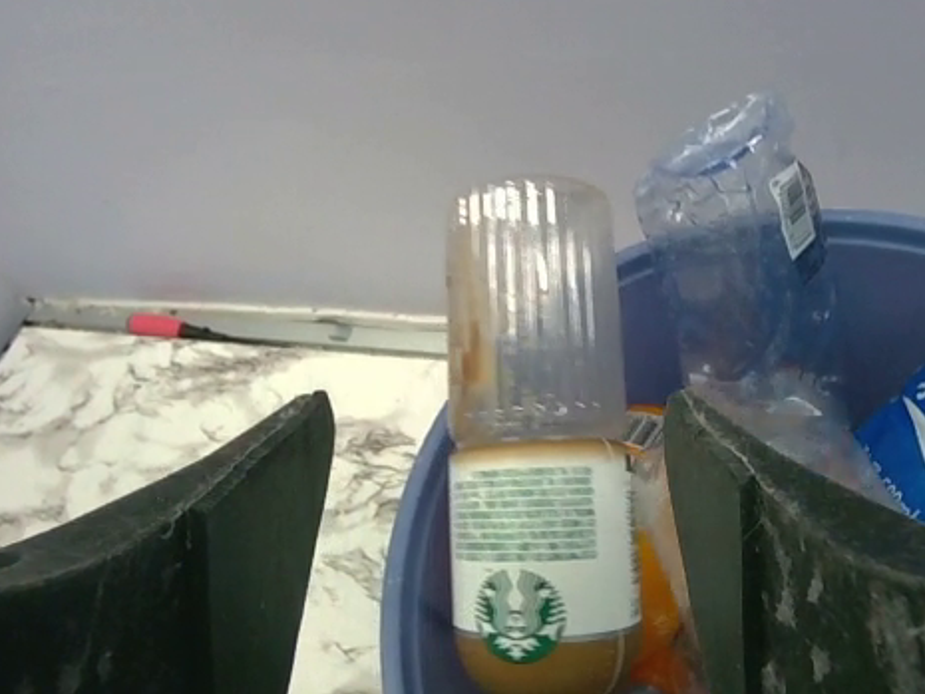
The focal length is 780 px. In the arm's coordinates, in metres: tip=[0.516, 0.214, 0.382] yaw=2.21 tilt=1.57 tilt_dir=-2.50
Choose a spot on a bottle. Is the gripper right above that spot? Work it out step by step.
Bottle: at (540, 468)
Going straight down, the gripper lands at: (558, 553)
Gap right in the picture: about -0.003 m
Gap up in the picture: about 0.020 m
Picture right, in the arm's axes = (cos(yaw), sin(yaw)) = (cos(2.21), sin(2.21)) = (-0.597, 0.803)
Picture up, in the arm's axes = (-sin(yaw), cos(yaw)) = (-0.803, -0.597)
Move = gap right * picture right + gap up * picture up = -0.003 * (-0.597, 0.803) + 0.020 * (-0.803, -0.597) = (-0.014, -0.014) m
Target = tip + move = (0.516, 0.214) + (-0.014, -0.014) = (0.502, 0.200) m
Length of the move = sqrt((-0.014)^2 + (-0.014)^2) = 0.01980 m
Lined up (within 0.02 m)? 0.01980 < 0.02, so yes
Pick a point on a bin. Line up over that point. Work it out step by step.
Bin: at (914, 275)
Going straight down, the gripper lands at: (558, 553)
Gap right in the picture: about 0.121 m
Gap up in the picture: about 0.098 m
Picture right, in the arm's axes = (cos(yaw), sin(yaw)) = (cos(2.21), sin(2.21)) = (-0.597, 0.803)
Picture up, in the arm's axes = (-sin(yaw), cos(yaw)) = (-0.803, -0.597)
Move = gap right * picture right + gap up * picture up = 0.121 * (-0.597, 0.803) + 0.098 * (-0.803, -0.597) = (-0.151, 0.039) m
Target = tip + move = (0.516, 0.214) + (-0.151, 0.039) = (0.365, 0.253) m
Length of the move = sqrt((-0.151)^2 + 0.039^2) = 0.156 m
Already lined up (within 0.02 m)? 0.156 >= 0.02, so no
